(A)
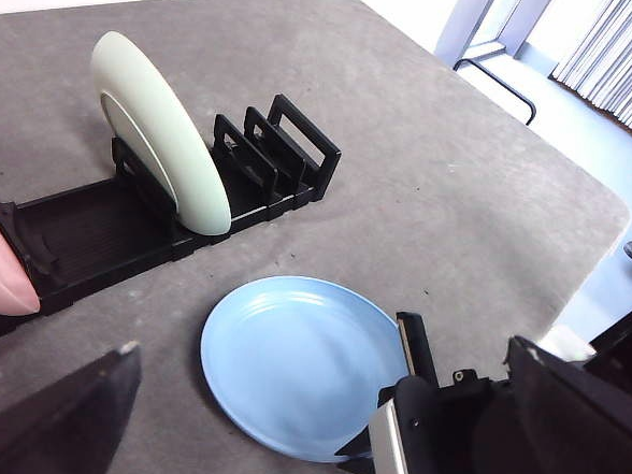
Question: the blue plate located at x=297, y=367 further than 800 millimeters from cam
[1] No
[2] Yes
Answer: [1] No

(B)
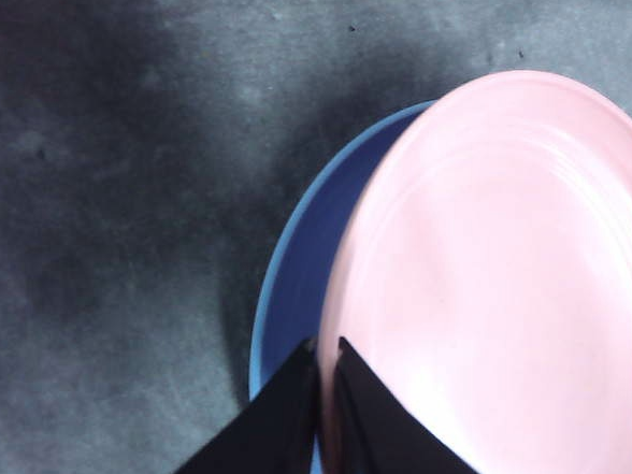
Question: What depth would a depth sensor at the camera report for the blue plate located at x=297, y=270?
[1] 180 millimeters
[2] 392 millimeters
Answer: [1] 180 millimeters

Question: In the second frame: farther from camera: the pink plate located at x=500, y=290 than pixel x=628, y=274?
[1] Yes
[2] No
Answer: [2] No

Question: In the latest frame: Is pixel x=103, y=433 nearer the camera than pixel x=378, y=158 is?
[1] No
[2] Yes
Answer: [2] Yes

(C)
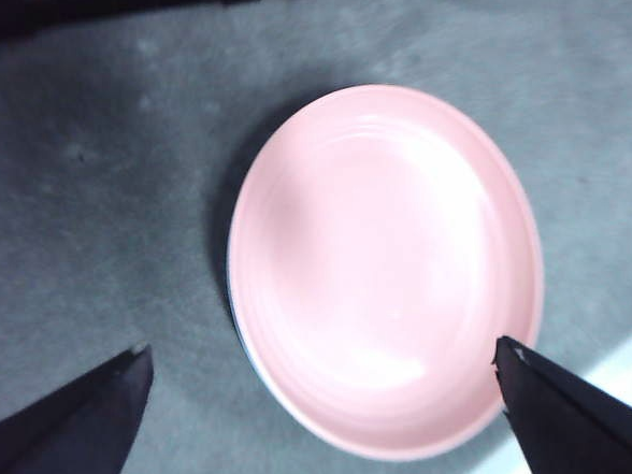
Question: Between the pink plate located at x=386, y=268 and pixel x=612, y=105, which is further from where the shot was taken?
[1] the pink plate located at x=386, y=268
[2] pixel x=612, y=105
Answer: [2] pixel x=612, y=105

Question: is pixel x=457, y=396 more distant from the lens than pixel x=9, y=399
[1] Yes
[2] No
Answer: [1] Yes

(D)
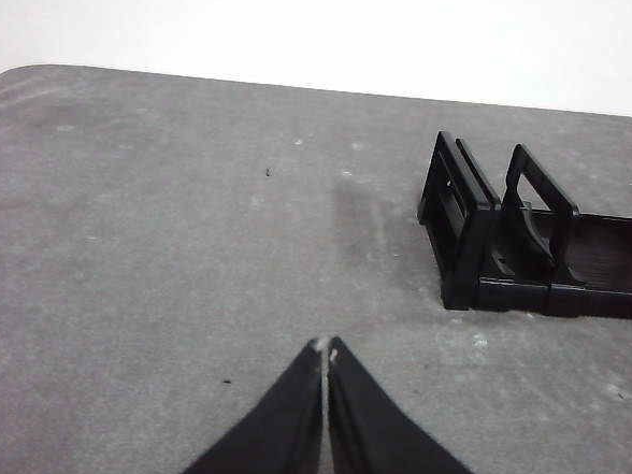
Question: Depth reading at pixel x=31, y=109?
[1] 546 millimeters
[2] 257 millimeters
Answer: [1] 546 millimeters

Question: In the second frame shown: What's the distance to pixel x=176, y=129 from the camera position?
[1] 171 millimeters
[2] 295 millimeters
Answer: [1] 171 millimeters

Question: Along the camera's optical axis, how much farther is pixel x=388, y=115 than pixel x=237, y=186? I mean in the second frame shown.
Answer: 29 millimeters

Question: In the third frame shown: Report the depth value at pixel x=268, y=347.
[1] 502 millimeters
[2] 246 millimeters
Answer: [2] 246 millimeters

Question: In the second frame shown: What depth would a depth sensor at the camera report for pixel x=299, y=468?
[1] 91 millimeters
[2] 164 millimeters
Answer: [1] 91 millimeters

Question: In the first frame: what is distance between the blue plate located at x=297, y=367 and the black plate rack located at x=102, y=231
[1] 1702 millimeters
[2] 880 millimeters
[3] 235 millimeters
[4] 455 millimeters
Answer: [3] 235 millimeters

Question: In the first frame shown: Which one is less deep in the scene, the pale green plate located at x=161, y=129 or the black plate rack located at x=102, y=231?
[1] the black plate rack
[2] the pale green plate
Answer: [2] the pale green plate

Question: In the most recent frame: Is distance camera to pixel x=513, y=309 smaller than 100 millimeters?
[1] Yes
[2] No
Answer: [2] No

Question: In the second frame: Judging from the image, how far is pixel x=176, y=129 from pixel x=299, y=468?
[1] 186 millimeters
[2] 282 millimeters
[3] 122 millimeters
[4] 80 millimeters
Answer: [3] 122 millimeters

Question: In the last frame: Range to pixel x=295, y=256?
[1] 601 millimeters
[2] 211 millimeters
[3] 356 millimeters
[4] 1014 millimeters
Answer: [3] 356 millimeters

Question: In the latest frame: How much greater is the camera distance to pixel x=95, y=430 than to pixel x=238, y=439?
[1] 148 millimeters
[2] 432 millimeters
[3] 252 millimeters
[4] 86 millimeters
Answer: [1] 148 millimeters

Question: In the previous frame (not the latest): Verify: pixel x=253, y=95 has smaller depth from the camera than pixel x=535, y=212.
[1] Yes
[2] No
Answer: [1] Yes

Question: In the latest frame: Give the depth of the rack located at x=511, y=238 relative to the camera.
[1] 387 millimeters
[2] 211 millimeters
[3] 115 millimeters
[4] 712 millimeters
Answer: [1] 387 millimeters

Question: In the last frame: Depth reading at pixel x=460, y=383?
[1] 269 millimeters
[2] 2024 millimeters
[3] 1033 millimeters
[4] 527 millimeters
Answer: [1] 269 millimeters

